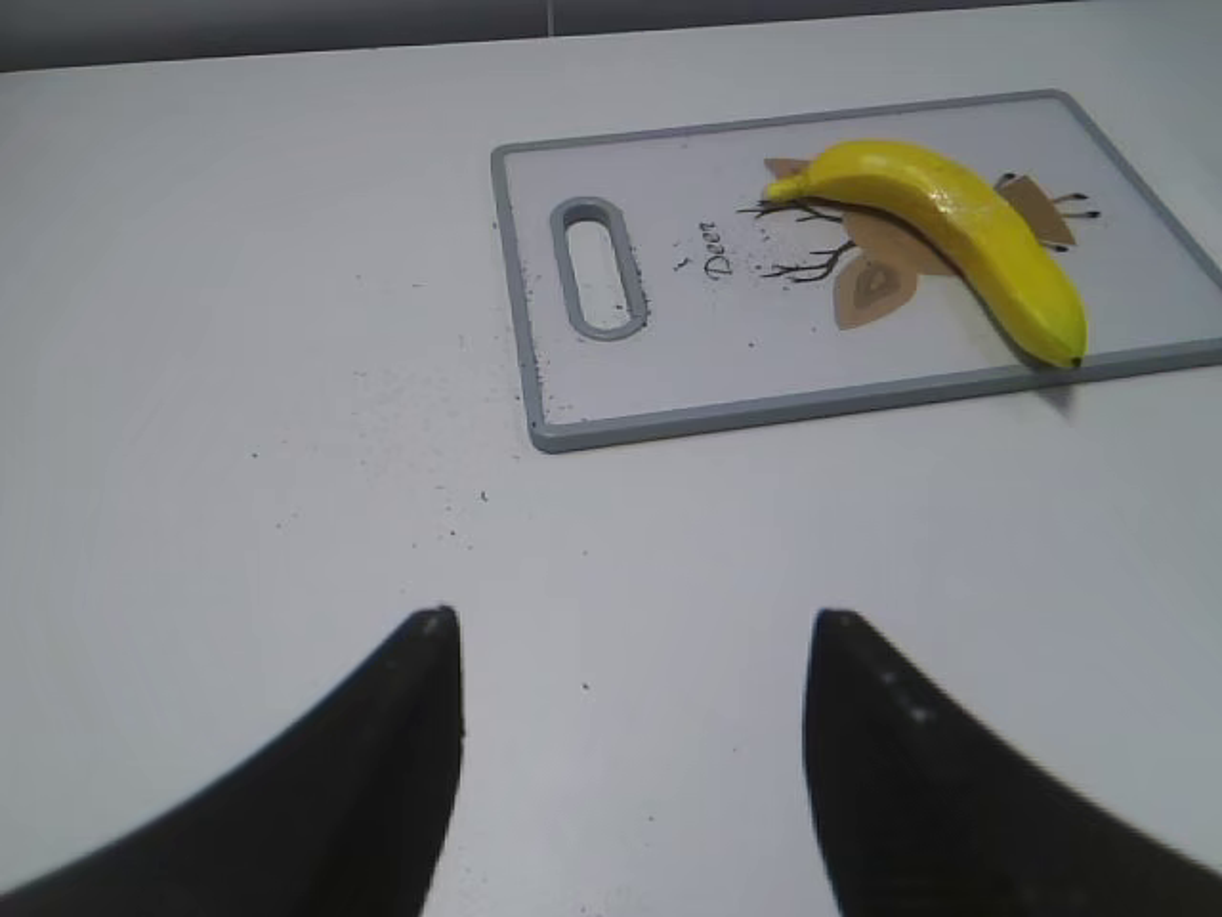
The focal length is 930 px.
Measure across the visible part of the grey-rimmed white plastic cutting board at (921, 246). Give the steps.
Actual size: about 36.2 cm
Opposite edges: (513, 301), (1171, 214)
Size in pixels = sqrt((1171 - 513)^2 + (301 - 214)^2) = 664 px
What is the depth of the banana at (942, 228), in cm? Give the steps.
Actual size: about 16.3 cm
Opposite edges: (819, 155), (1084, 312)
Size in pixels = sqrt((1084 - 819)^2 + (312 - 155)^2) = 308 px
Distance from the camera = focal length * actual size / size in pixels = 930 * 16.3 / 308 = 49.2 cm
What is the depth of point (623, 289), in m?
0.487
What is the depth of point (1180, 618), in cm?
37.6
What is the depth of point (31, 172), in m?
0.549
